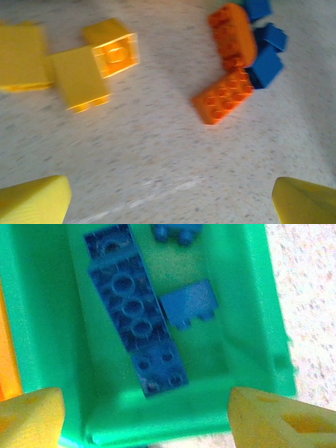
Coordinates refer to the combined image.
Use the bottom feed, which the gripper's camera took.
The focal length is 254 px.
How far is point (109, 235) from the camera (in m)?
0.159
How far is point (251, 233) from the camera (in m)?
0.106
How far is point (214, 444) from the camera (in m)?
0.190
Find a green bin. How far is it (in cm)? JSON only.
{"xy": [31, 310], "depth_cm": 11.8}
